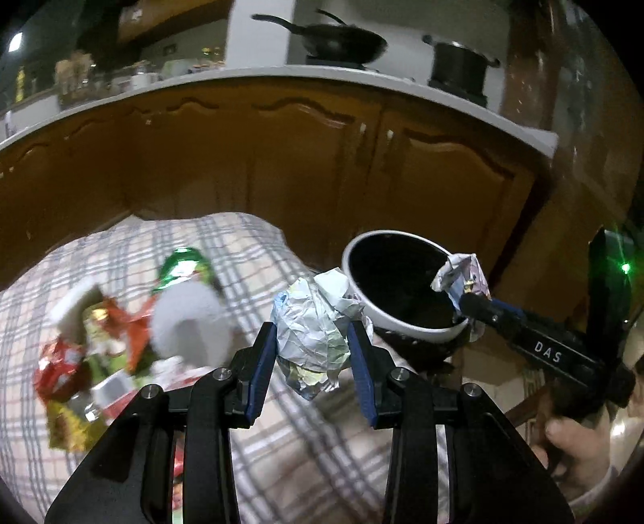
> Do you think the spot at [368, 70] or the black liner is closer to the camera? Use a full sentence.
Of the spot at [368, 70] and the black liner, nearest the camera position is the black liner.
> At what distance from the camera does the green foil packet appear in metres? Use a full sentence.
In this image, the depth of the green foil packet is roughly 0.262 m.
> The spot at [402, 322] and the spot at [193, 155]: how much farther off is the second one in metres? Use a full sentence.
The spot at [193, 155] is more remote from the camera than the spot at [402, 322] by 0.578 m.
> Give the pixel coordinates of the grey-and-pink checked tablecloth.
[258, 258]
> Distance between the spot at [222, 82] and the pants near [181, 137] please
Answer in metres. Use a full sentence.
I'd need a view that shows the pants, and this one doesn't.
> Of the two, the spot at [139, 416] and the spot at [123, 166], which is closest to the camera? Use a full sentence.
The spot at [139, 416] and the spot at [123, 166] differ in depth, and the closer of them is the spot at [139, 416].
